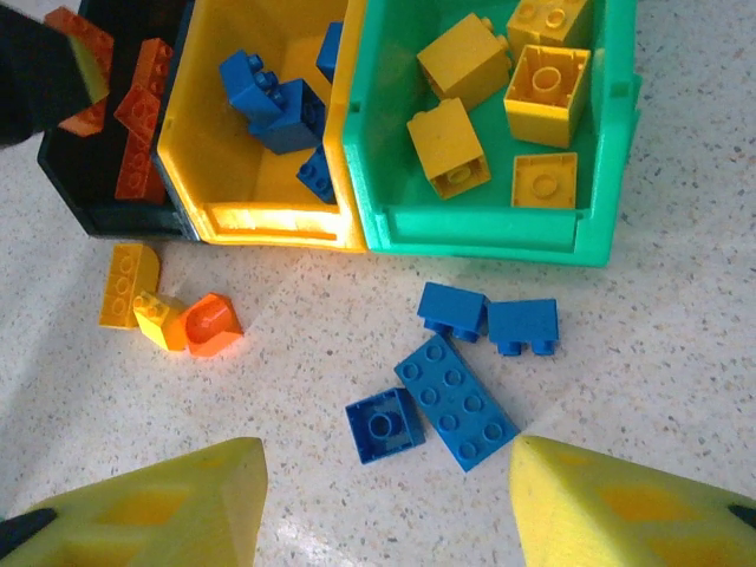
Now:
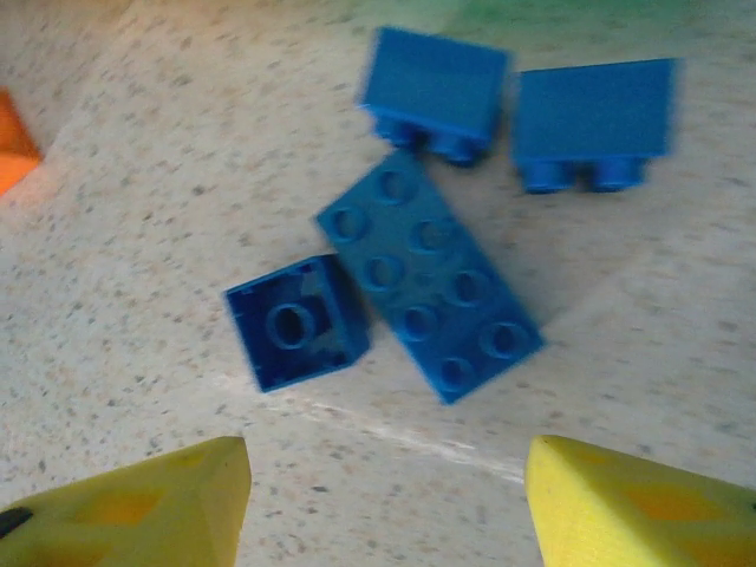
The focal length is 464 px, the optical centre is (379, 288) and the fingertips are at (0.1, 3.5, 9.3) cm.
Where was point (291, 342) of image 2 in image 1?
[380, 435]
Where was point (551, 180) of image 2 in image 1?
[510, 350]
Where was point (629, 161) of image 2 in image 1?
[545, 342]
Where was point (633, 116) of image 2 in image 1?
[542, 322]
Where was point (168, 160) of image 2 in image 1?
[313, 336]
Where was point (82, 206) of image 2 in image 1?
[262, 360]
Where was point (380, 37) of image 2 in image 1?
[426, 286]
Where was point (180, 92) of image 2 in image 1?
[323, 301]
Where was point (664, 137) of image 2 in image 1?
[558, 331]
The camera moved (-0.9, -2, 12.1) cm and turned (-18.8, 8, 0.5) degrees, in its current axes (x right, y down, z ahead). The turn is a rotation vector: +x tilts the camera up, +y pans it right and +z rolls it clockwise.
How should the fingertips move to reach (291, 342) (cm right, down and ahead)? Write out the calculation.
Same point in image 1: (380, 435)
Lens distortion: small
With the camera's turn undone = (380, 435) rotated by (18.8, -8, -0.5) degrees = (316, 279)
Shift in y = 279 - 342 = -63 px
Pixels from centre = 279 - 288 = -9 px
Depth = (focal length * move down - pixels from centre * move ahead) / shift = (464 * (-2) - (-9) * 12.1) / (-63) = (-928 - (-108.9)) / (-63) = -819.1 / (-63) = 13.0 cm
Right of the camera = (x - centre x) * depth / focal length = (291 - 379) * 13.0 / 464 = -2.5 cm
Down from the camera = (y - centre y) * depth / focal length = (342 - 288) * 13.0 / 464 = 1.5 cm
From the fingertips = (right, down, depth) - fingertips = (-2.5, 1.5, 13.0) - (0.1, 3.5, 9.3) = (-2.6, -2.0, 3.7) cm
If I closed now, would that point be between the fingertips? no
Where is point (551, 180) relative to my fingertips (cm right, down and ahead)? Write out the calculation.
Same point in image 1: (510, 350)
Lens distortion: small
With the camera's turn undone = (510, 350) rotated by (18.8, -8, -0.5) degrees = (443, 196)
Shift in x = 443 - 551 = -108 px
Pixels from centre = 443 - 379 = 64 px
Depth = (focal length * move right - pixels from centre * move ahead) / shift = (464 * (-0.9) - 64 * 12.1) / (-108) = (-417.6 - 774.4) / (-108) = -1192 / (-108) = 11.0 cm
Right of the camera = (x - centre x) * depth / focal length = (551 - 379) * 11.0 / 464 = 4.1 cm
Down from the camera = (y - centre y) * depth / focal length = (180 - 288) * 11.0 / 464 = -2.6 cm
From the fingertips = (right, down, depth) - fingertips = (4.1, -2.6, 11.0) - (0.1, 3.5, 9.3) = (4.0, -6.1, 1.7) cm
If I closed now, would that point be between the fingertips? no
